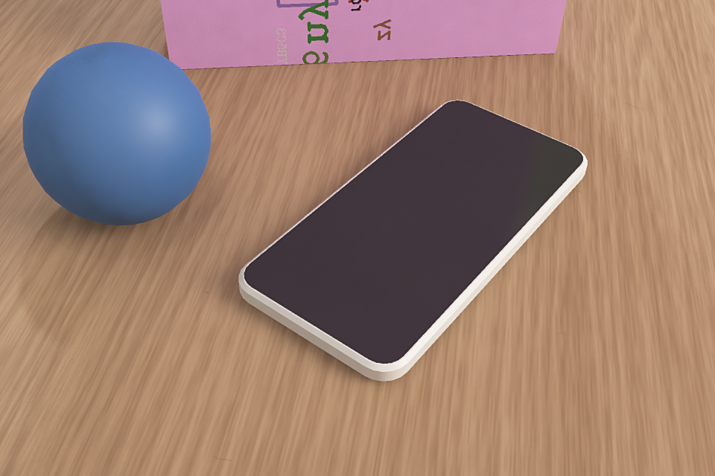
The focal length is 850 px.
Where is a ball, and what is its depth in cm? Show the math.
Pixel: (116, 133)
Edges: (26, 106), (207, 160)
Size in the image = √((207 - 26)² + (160 - 106)²) = 189 px
Real size ≈ 6.4 cm
Distance = focal length · real size / size in the image = 850 · 6.4 / 189 = 28.8 cm
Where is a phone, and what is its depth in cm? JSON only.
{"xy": [412, 237], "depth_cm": 31.3}
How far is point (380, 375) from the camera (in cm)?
27.2
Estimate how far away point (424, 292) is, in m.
0.294
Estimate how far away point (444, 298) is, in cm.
29.2
